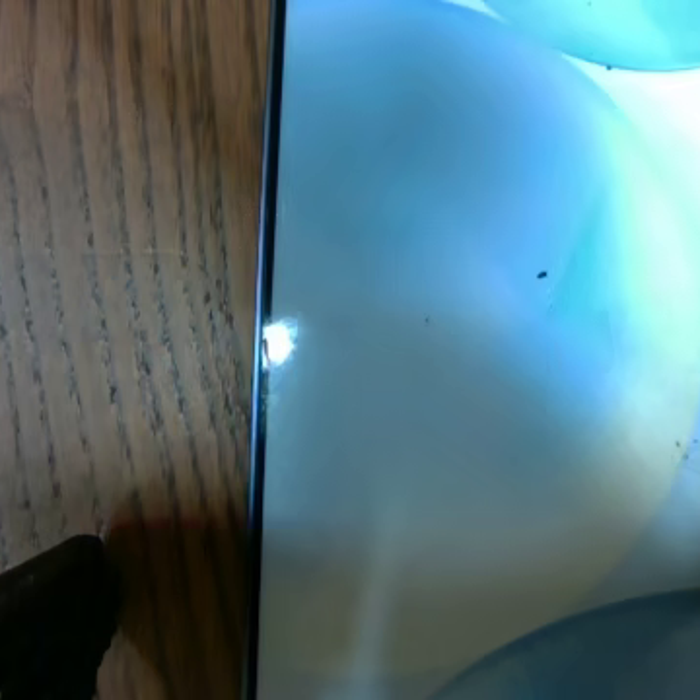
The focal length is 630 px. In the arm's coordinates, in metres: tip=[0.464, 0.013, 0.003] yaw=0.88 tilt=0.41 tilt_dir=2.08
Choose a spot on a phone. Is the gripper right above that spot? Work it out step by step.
Phone: pixel (520, 156)
Going straight down, the gripper lands at: (411, 555)
Offset right in the image ≈ 0.017 m
Offset up in the image ≈ 0.064 m
Image right, in the arm's axes = (cos(yaw), sin(yaw)) = (cos(0.88), sin(0.88)) = (0.637, 0.771)
Image up, in the arm's axes = (-sin(yaw), cos(yaw)) = (-0.771, 0.637)
Move = offset right × image right + offset up × image up = 0.017 × (0.637, 0.771) + 0.064 × (-0.771, 0.637) = (-0.039, 0.054) m
Goal = tip + move = (0.464, 0.013) + (-0.039, 0.054) = (0.425, 0.067) m
Length of the move = √((-0.039)² + 0.054²) = 0.067 m
Lined up (within 0.02 m)? 0.067 ≥ 0.02, so no
